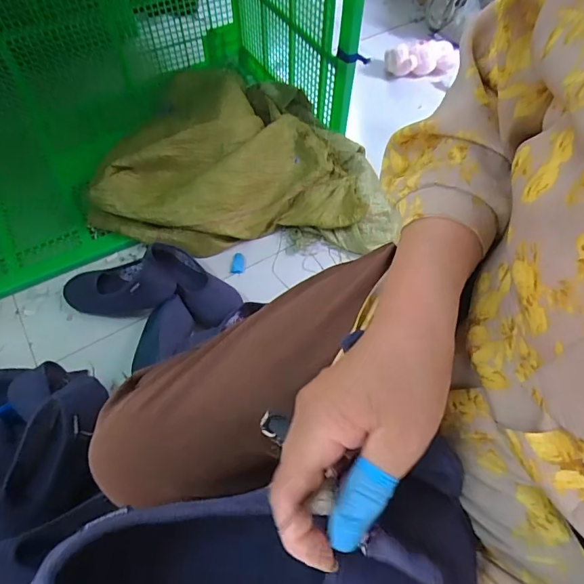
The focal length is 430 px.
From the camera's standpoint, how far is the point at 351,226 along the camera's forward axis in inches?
38.92

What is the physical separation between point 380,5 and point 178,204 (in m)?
1.293

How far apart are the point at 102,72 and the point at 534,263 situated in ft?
4.275

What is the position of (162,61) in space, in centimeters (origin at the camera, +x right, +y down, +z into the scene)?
(-38.4, -68.5, 128.3)

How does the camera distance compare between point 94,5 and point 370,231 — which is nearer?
point 370,231

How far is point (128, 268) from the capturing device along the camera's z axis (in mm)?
902

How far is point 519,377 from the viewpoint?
23.6 cm

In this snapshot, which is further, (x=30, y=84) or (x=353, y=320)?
(x=30, y=84)

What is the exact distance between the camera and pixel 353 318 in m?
0.351

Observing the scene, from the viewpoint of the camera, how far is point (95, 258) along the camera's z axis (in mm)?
997

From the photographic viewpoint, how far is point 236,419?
33.3 centimetres

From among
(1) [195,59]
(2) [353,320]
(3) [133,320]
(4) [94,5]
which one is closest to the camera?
(2) [353,320]

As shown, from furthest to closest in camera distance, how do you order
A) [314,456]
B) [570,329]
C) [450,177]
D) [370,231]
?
[370,231] → [450,177] → [314,456] → [570,329]

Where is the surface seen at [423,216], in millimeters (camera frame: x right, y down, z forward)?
(84, -48, 277)

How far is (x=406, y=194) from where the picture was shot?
298 mm

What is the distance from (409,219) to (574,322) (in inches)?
5.01

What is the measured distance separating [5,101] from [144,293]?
73.5cm

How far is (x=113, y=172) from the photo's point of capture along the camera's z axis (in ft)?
3.078

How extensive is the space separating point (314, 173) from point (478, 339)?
82.5cm

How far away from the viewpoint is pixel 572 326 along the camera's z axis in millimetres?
183

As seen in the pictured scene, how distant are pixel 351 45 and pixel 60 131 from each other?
32.16 inches

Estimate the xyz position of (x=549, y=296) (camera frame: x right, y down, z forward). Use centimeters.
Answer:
(11.4, 0.2, 19.2)

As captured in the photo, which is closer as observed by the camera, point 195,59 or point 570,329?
point 570,329
